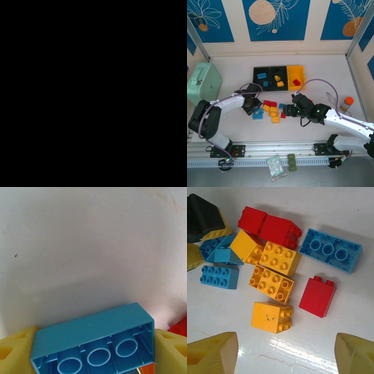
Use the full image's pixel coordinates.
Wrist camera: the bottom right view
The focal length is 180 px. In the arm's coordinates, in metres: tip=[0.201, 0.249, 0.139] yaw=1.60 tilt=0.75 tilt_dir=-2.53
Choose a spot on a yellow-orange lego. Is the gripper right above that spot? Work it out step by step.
Yellow-orange lego: pixel (272, 316)
Where the gripper would land: (335, 320)
Error right in the picture ≈ -0.068 m
Error up in the picture ≈ 0.004 m
Picture right, in the arm's axes = (cos(yaw), sin(yaw)) = (cos(1.60), sin(1.60)) = (-0.029, 1.000)
Picture up, in the arm's axes = (-sin(yaw), cos(yaw)) = (-1.000, -0.029)
Move = error right × picture right + error up × picture up = -0.068 × (-0.029, 1.000) + 0.004 × (-1.000, -0.029) = (-0.002, -0.068) m
New position = tip + move = (0.201, 0.249) + (-0.002, -0.068) = (0.199, 0.181) m
Length of the move = √((-0.002)² + (-0.068)²) = 0.068 m
Lined up (within 0.02 m)? 0.068 ≥ 0.02, so no
